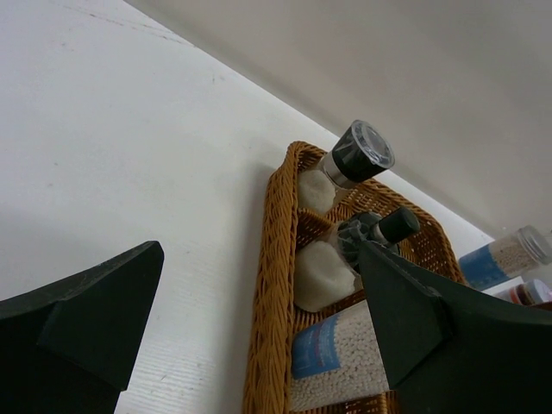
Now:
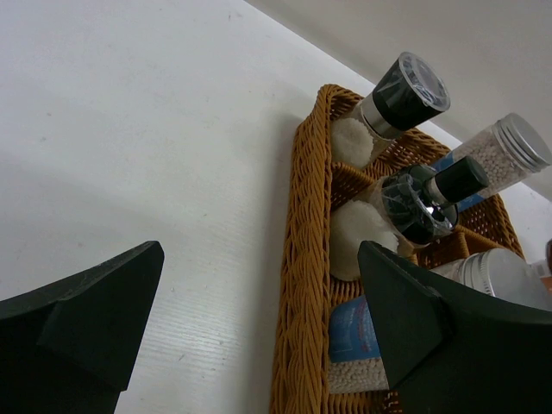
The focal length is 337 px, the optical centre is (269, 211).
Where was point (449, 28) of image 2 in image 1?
[401, 95]
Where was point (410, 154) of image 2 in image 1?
[370, 201]
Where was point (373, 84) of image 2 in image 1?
[335, 141]
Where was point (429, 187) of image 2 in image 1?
[375, 231]
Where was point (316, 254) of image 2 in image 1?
[282, 287]
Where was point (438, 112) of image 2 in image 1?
[384, 169]
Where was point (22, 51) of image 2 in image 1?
[36, 110]
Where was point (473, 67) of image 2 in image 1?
[424, 127]
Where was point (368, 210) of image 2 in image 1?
[327, 249]
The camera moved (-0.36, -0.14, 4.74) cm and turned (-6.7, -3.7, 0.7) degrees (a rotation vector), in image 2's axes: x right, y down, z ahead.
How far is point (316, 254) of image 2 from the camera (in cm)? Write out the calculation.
Match in image 1: (282, 287)
Lens distortion: small
Without the rotation = (282, 287) rotated by (6.7, 3.7, -0.7) degrees = (304, 246)
Parallax in x = 304 − 316 = -12 px
Pixels from centre = 304 − 269 = 35 px
Depth = (focal length × move right − pixels from centre × move ahead) ÷ parallax = (337 × (-0.36) − 35 × 4.74) ÷ (-12) = (-121.32 − 165.9) ÷ (-12) = -287.22 ÷ (-12) = 23.9 cm
